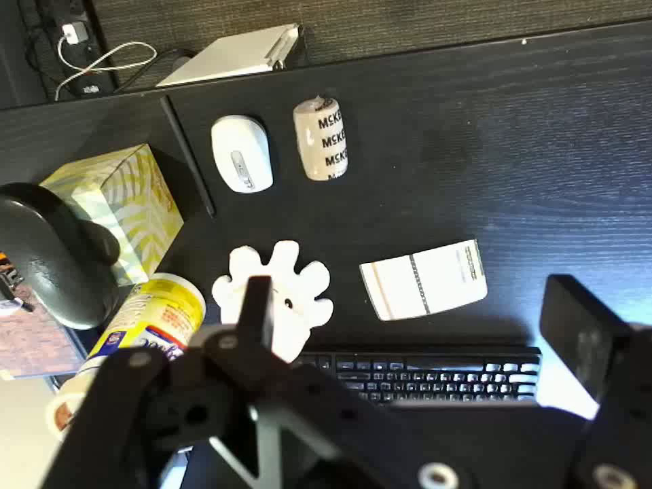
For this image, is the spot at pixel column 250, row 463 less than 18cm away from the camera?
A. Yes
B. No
A. Yes
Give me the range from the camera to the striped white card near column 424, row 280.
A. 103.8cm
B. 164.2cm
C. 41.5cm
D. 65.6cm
D. 65.6cm
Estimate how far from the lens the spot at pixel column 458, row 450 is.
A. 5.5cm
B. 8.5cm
B. 8.5cm
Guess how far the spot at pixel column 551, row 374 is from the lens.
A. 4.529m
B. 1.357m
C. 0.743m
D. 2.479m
C. 0.743m
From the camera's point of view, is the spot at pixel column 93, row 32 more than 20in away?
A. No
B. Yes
B. Yes
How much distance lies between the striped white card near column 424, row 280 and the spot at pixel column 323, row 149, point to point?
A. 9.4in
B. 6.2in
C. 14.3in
A. 9.4in
